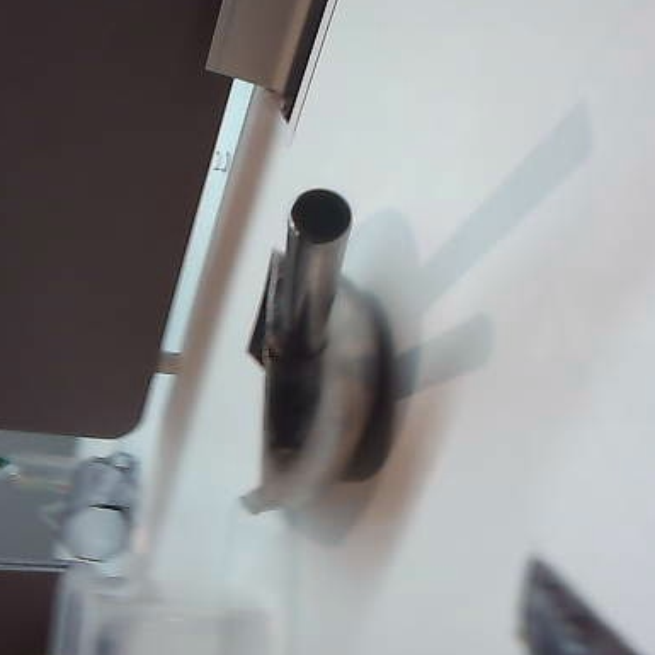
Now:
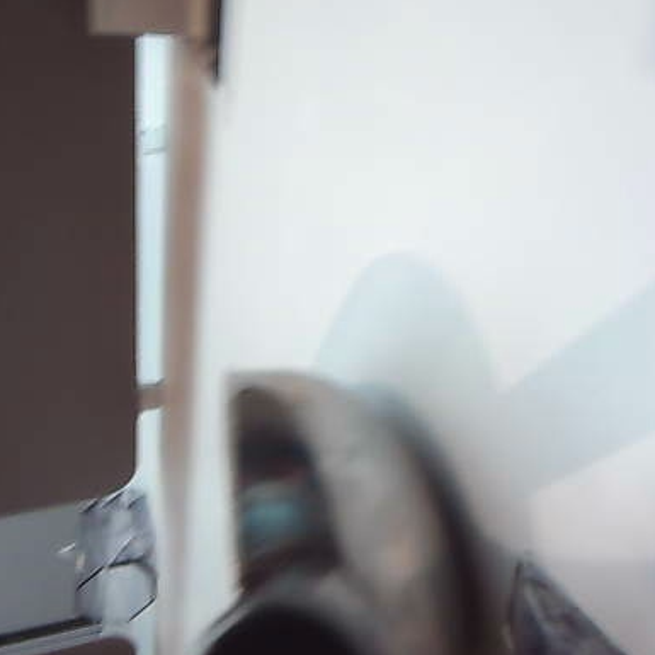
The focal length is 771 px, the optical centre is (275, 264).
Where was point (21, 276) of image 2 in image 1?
[102, 235]
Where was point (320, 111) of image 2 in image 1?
[355, 133]
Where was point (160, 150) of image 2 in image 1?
[225, 170]
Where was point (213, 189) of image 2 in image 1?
[266, 192]
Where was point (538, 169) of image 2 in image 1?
[456, 153]
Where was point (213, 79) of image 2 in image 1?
[285, 115]
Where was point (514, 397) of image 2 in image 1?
[424, 267]
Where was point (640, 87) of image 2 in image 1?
[498, 113]
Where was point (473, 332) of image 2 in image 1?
[412, 241]
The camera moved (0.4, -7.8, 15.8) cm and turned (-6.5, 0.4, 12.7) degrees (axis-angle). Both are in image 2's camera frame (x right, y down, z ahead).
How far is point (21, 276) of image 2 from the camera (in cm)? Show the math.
Match in image 1: (102, 235)
Lens distortion: small
Corrected for the turn = (102, 235) rotated by (6.5, -0.4, -12.7) degrees = (83, 187)
Shift in y = 187 - 276 = -89 px
Pixels from centre = 187 - 264 = -77 px
Depth = (focal length × move down - pixels from centre × move ahead) / shift = (771 × (-7.8) - (-77) × 15.8) / (-89) = (-6013.8 - (-1216.6)) / (-89) = -4797.2 / (-89) = 53.9 cm
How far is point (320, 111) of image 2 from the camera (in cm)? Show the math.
Match in image 1: (355, 133)
Lens distortion: small
Corrected for the turn = (355, 133) rotated by (6.5, -0.4, -12.7) degrees = (310, 27)
Shift in y = 27 - 111 = -84 px
Pixels from centre = 27 - 264 = -237 px
Depth = (focal length × move down - pixels from centre × move ahead) / shift = (771 × (-7.8) - (-237) × 15.8) / (-84) = (-6013.8 - (-3744.6)) / (-84) = -2269.2 / (-84) = 27.0 cm
